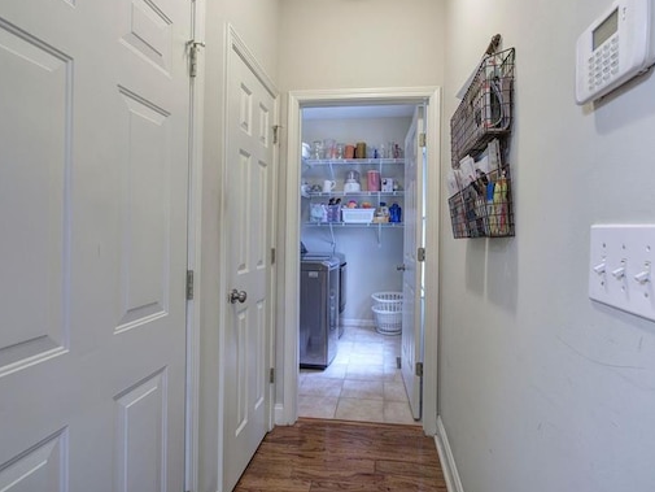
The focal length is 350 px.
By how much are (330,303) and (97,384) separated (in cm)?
236

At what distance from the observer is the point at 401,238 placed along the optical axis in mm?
4439

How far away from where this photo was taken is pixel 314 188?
13.6 feet

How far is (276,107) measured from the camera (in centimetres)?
211

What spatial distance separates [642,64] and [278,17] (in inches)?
86.3

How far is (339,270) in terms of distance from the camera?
3.64 m

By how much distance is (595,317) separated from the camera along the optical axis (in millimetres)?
567

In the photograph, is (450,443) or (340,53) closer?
(450,443)

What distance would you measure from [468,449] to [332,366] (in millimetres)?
1900

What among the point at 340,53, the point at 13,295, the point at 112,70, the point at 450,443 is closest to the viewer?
the point at 13,295

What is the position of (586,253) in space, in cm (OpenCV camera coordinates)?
(45, 1, 60)

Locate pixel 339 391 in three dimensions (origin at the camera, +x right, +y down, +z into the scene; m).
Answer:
(0.10, 1.09, 2.68)

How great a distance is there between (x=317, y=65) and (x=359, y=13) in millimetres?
407

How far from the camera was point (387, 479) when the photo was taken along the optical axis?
1752 mm

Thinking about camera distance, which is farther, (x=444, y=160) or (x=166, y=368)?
(x=444, y=160)

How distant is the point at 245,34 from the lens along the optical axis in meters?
1.67

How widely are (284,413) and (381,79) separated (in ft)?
6.99

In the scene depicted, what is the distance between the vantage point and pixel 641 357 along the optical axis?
47 centimetres

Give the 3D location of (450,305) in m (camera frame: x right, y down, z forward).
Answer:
(0.64, 0.30, 1.79)

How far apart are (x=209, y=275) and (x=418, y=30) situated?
1.86 m

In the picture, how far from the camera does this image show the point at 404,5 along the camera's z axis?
2.06m

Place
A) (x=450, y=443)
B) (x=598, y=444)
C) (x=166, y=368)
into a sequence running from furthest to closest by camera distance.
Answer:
1. (x=450, y=443)
2. (x=166, y=368)
3. (x=598, y=444)

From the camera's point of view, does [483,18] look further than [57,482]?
Yes
